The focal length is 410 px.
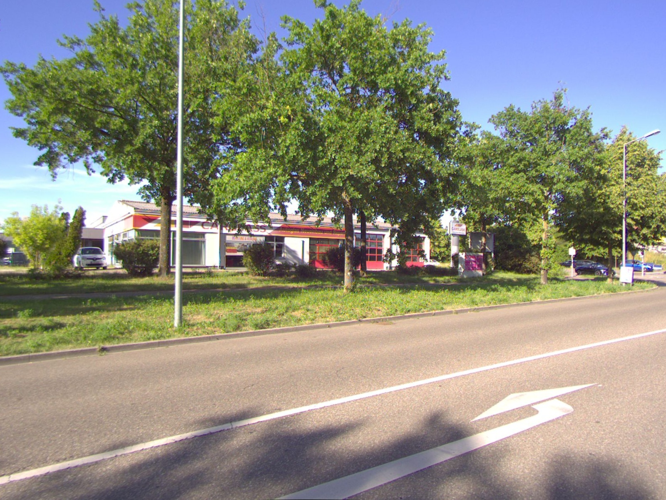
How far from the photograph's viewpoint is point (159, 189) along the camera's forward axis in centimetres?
1880

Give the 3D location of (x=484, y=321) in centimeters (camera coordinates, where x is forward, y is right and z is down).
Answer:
(1047, 379, 173)

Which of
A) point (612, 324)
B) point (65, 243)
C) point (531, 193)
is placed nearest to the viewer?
point (612, 324)

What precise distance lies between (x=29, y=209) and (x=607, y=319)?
2960 centimetres

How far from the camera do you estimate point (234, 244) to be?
106 feet

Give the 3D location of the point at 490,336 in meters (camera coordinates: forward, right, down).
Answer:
(8.48, 3.19, 1.68)

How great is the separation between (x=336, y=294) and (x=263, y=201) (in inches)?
152

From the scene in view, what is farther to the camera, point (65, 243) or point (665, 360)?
point (65, 243)

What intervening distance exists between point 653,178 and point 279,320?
27.9 metres

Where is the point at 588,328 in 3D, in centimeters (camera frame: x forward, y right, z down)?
(942, 567, 169)

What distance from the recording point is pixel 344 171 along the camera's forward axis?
11546 mm

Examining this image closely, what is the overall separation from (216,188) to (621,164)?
25738 mm

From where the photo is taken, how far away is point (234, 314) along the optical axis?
9478mm

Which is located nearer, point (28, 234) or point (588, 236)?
point (28, 234)

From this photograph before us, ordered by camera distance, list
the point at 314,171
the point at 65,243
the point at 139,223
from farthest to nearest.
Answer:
1. the point at 65,243
2. the point at 139,223
3. the point at 314,171

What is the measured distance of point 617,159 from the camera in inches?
1057

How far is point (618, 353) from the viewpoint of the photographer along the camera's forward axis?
689 cm

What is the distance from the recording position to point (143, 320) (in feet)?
28.4

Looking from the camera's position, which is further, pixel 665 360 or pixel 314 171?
pixel 314 171

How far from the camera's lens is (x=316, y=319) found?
10.2m

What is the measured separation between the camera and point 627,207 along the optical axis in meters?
25.8

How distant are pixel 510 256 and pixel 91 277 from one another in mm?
32078

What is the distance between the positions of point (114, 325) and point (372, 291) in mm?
8534
